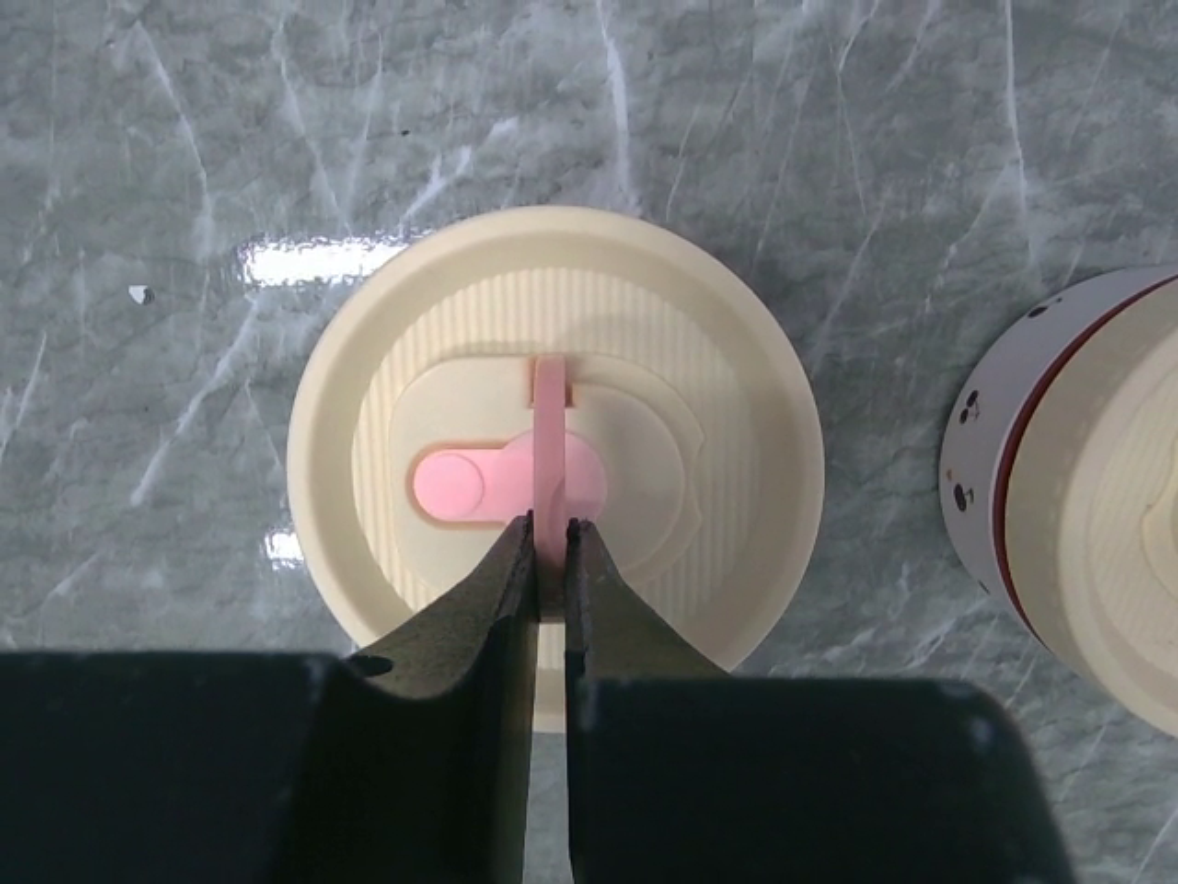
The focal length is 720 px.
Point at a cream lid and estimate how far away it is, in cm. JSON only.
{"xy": [698, 424], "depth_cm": 15.2}
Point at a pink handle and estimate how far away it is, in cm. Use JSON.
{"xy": [549, 424], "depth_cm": 14.2}
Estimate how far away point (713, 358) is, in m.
0.150
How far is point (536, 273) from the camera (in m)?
0.150
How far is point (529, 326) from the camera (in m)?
0.152
